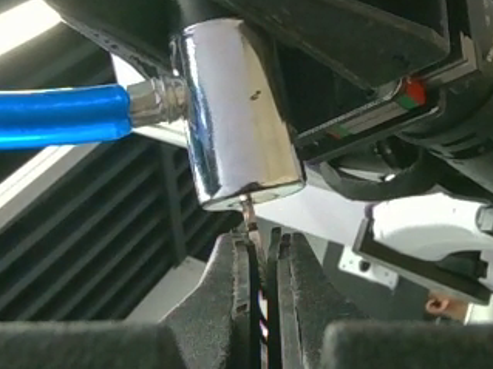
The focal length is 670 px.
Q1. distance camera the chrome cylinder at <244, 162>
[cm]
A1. 14.4 centimeters

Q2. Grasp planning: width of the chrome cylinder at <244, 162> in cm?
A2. 2.1 centimeters

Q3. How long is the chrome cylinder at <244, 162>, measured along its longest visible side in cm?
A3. 4.1 centimeters

